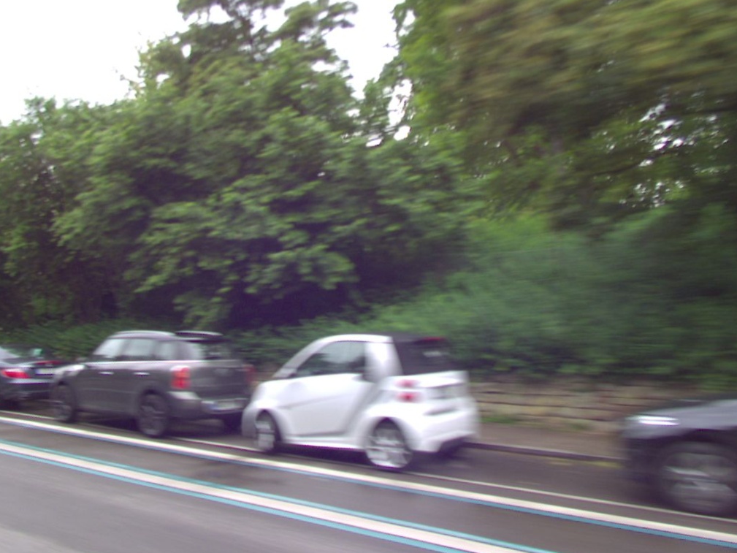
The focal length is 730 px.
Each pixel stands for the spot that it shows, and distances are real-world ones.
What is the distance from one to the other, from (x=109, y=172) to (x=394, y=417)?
1158 centimetres

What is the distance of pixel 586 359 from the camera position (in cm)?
1142

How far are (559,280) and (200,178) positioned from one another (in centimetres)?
787

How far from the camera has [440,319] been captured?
13.0 meters

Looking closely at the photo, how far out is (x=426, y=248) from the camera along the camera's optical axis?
18655mm

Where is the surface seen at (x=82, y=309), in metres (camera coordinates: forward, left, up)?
(25.01, 10.17, -1.12)

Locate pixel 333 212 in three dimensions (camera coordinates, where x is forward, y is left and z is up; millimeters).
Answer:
(14557, 712, 1224)

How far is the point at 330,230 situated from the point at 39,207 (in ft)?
29.3

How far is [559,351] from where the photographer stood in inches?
451

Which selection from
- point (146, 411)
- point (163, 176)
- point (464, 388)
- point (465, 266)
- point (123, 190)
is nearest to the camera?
point (464, 388)

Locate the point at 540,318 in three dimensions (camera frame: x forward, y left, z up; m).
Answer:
(11.78, -2.68, -0.66)

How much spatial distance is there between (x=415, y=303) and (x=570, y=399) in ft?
14.3

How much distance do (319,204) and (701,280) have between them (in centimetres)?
760

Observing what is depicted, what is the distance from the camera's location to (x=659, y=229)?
12642 millimetres

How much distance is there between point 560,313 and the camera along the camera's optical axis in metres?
11.5

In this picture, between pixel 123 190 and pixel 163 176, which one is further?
pixel 163 176

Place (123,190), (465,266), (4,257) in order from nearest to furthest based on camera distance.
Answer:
(123,190) < (465,266) < (4,257)

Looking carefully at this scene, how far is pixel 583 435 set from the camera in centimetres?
1068

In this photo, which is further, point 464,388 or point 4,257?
point 4,257

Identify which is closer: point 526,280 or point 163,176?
point 526,280

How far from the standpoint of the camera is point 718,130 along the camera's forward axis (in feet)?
38.8

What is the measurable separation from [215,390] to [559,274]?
7.01m

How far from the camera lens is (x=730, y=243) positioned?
37.9 feet
